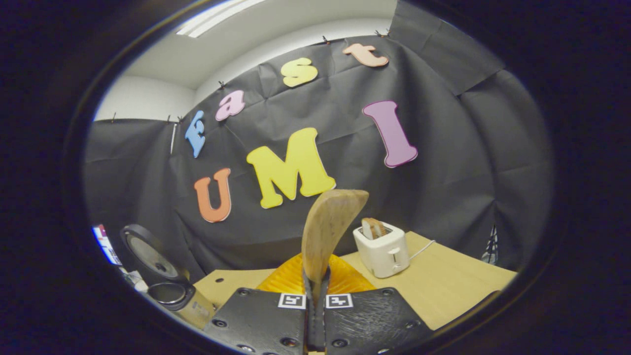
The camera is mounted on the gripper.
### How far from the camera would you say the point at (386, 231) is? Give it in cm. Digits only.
47.3

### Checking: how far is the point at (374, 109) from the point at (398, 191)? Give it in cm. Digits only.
40.1

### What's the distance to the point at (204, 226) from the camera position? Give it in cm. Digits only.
80.7

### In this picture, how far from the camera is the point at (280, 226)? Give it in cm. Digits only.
68.6

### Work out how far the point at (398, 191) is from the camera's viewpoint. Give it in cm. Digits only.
58.6

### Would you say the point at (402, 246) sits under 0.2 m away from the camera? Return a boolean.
false

